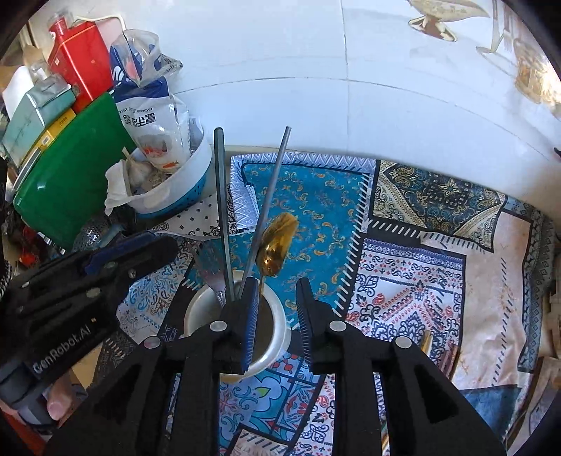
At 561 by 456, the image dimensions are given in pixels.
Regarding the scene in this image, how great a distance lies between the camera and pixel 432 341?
0.19m

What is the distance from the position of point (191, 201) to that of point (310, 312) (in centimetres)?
32.0

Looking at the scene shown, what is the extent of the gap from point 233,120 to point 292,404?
41.9cm

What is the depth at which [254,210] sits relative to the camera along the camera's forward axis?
32.1 cm

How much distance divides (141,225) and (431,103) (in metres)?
0.44

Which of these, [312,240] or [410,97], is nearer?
[410,97]

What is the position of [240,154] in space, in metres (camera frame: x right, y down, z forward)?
(-0.062, -0.141, 0.373)

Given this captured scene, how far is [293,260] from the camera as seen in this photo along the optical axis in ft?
0.95

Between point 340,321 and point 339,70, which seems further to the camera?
point 339,70

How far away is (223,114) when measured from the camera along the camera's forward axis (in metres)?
0.32

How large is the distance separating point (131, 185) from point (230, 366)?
1.263 ft

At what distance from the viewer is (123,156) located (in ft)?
1.13

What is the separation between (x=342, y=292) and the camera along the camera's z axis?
0.25 m

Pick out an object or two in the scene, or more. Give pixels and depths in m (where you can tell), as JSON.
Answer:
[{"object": "thin grey handle", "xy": [271, 182]}, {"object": "black-handled knife", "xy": [220, 196]}, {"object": "gold spoon", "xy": [276, 241], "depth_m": 0.149}, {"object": "white cup", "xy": [280, 334], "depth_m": 0.157}]

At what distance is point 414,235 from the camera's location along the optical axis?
0.882 ft

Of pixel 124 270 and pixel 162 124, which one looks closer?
pixel 124 270

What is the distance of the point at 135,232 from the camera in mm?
290

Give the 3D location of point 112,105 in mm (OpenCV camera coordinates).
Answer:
(-316, -246, 279)
